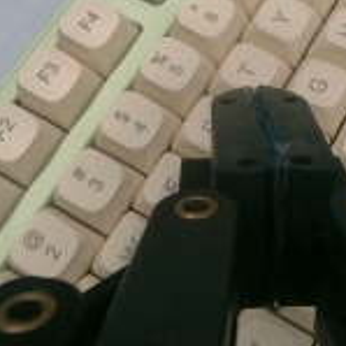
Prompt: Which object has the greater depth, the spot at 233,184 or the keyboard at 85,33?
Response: The keyboard at 85,33 is further.

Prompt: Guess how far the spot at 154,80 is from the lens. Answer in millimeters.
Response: It's roughly 135 mm from the lens.

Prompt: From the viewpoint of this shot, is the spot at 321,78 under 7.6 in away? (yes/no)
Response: yes

